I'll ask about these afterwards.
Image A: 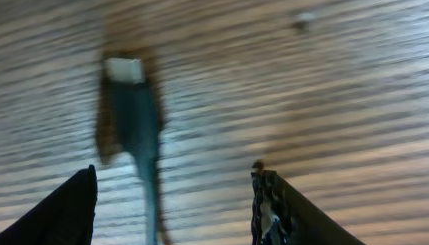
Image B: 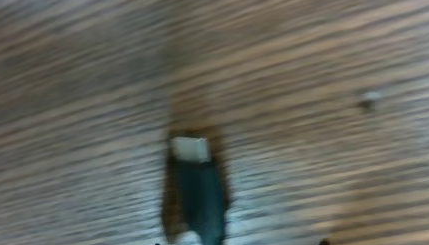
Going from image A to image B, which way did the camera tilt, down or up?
up
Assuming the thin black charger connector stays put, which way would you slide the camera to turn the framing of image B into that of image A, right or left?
right
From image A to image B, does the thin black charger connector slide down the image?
yes
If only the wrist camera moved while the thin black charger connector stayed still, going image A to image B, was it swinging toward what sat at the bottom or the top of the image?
the top
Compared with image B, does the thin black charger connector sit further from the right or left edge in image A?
right
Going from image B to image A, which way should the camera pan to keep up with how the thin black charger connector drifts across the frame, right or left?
left
